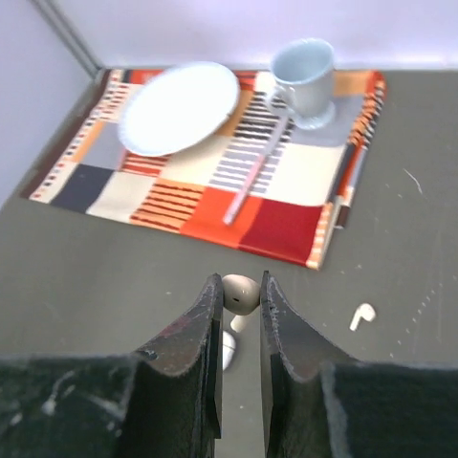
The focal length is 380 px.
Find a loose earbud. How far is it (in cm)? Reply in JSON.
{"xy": [362, 314], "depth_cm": 39.3}
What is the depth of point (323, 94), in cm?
49.3
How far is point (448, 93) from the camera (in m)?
0.51
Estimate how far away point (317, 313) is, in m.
0.41
